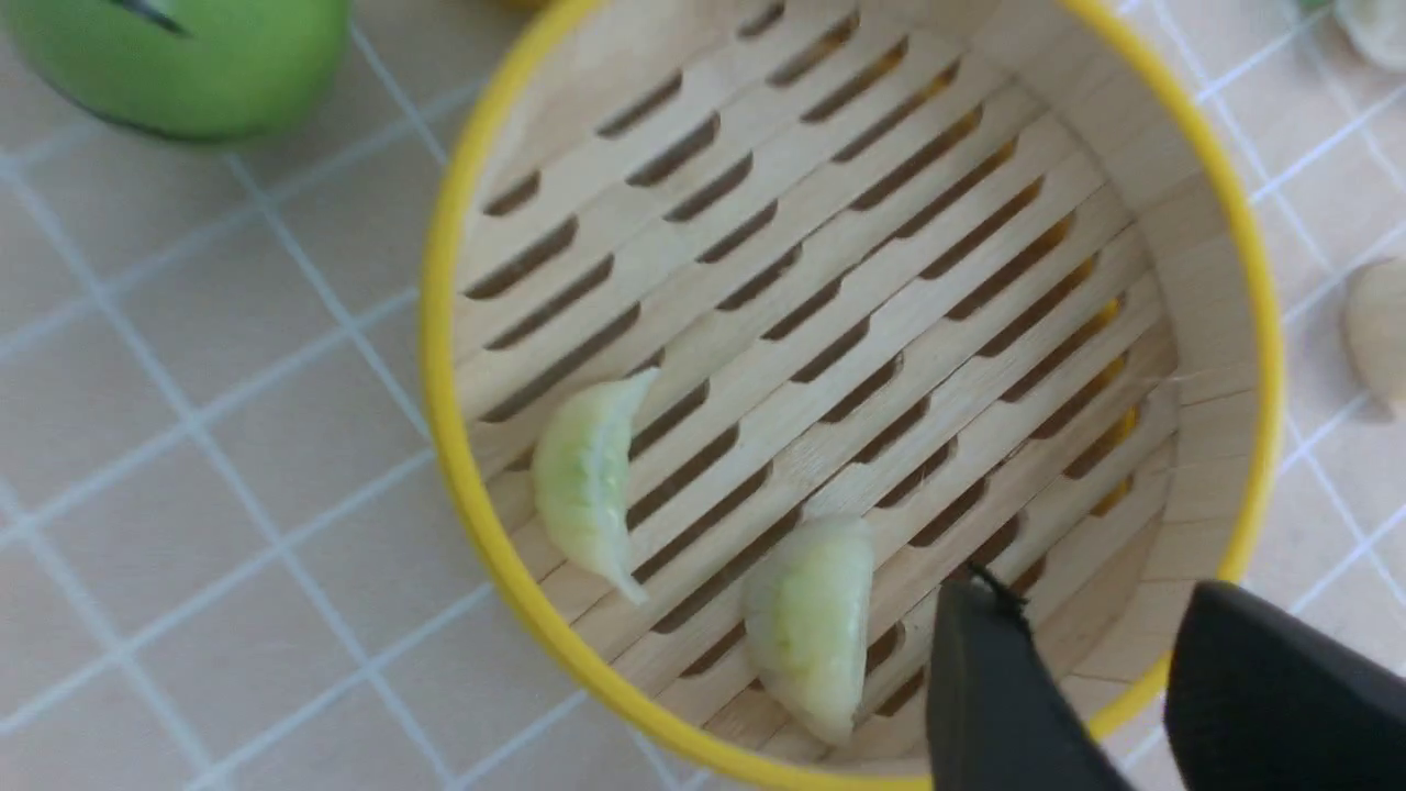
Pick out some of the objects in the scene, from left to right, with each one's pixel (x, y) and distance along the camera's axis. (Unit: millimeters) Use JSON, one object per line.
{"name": "green round object", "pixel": [208, 71], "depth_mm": 210}
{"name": "pale green dumpling", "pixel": [580, 464], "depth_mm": 227}
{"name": "pale green dumpling", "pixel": [806, 611], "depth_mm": 234}
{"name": "yellow-rimmed round basket", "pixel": [979, 279], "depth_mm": 271}

